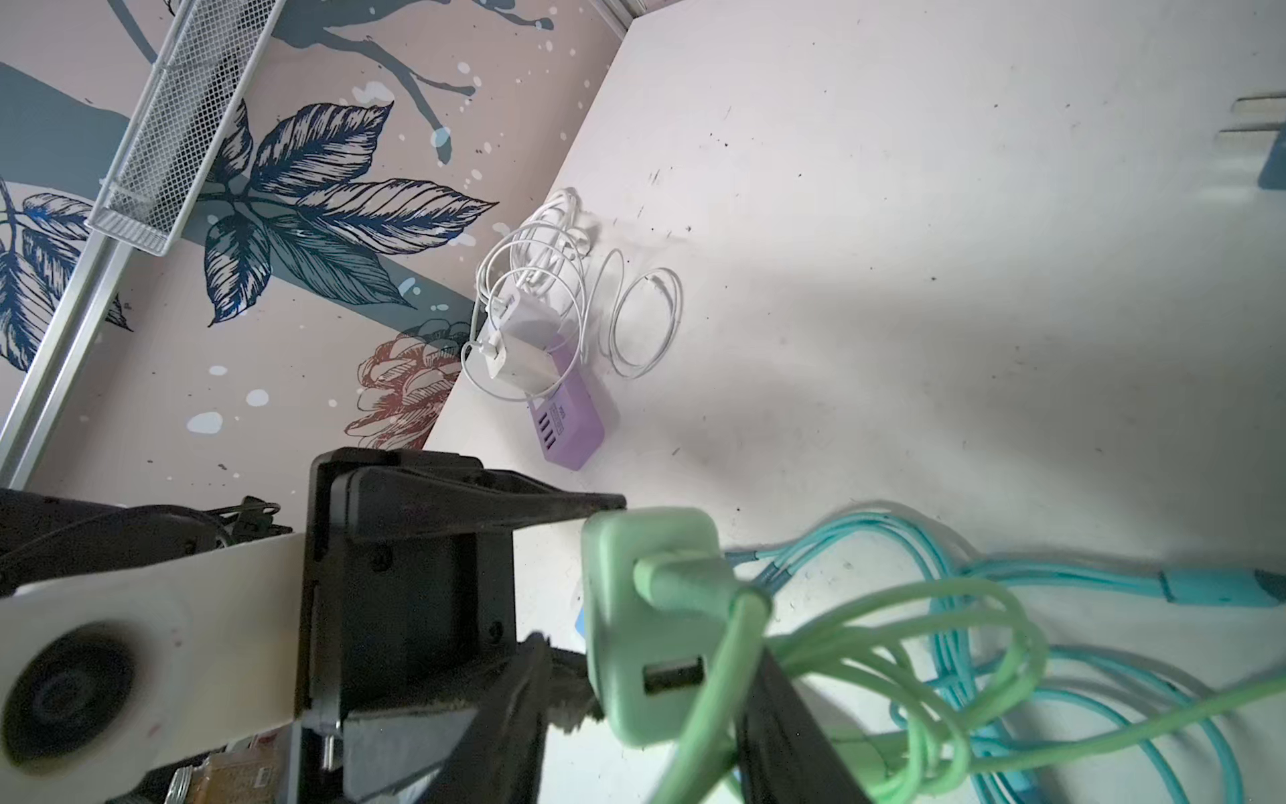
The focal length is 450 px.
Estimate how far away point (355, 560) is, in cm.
13.7
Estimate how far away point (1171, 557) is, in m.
0.164
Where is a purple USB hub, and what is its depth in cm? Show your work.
Pixel: (569, 425)
Edge pixels: (553, 393), (583, 464)
Span in pixels = sqrt((583 - 553)^2 + (464 - 393)^2) = 77 px
Actual span: about 6.6 cm
Depth = focal length * actual span / span in pixels = 450 * 6.6 / 77 = 38.6 cm
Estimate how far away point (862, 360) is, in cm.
26.2
